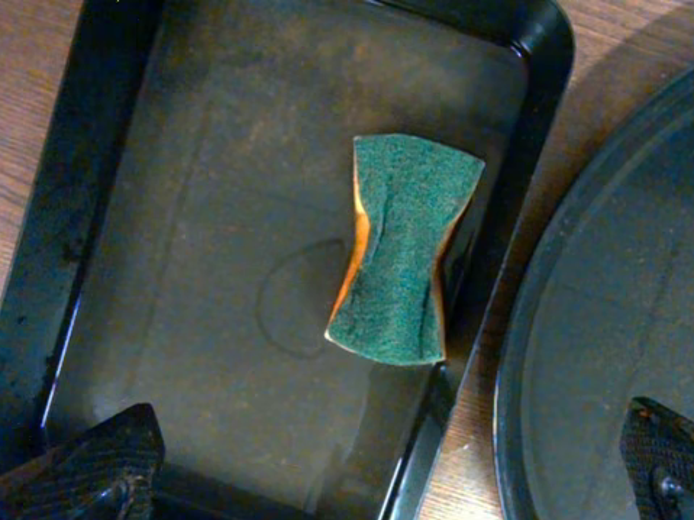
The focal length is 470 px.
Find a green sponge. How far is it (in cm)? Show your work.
Position in the image: (402, 246)
Opposite edges: (376, 361), (422, 138)
Size in the image = sqrt((422 - 376)^2 + (361 - 138)^2) = 228 px
Actual size ≈ 9.4 cm
Distance from the camera = focal length * actual size / size in the image = 470 * 9.4 / 228 = 19.4 cm
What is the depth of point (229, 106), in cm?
22.0
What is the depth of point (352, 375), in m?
0.225
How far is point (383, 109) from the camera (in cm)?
21.8
